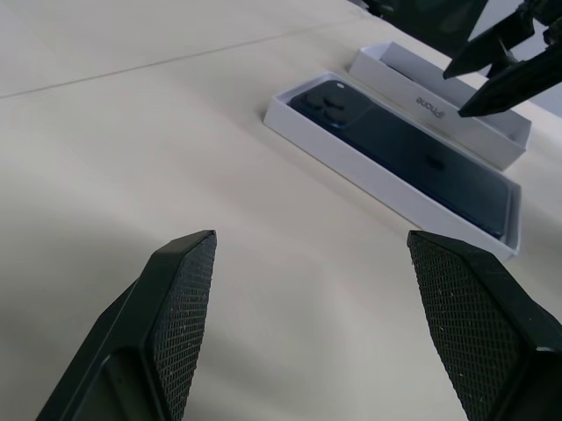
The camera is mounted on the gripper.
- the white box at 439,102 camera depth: 32.4cm
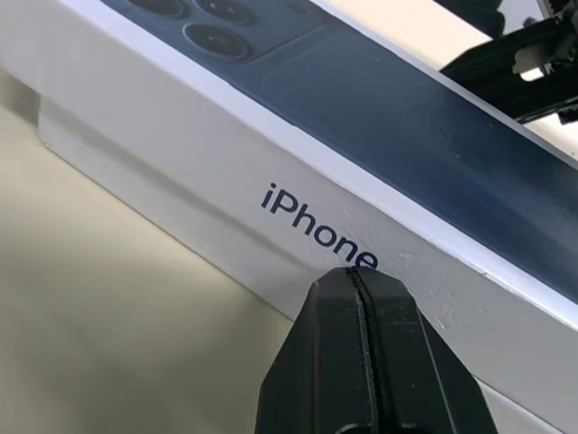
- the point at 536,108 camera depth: 16.9cm
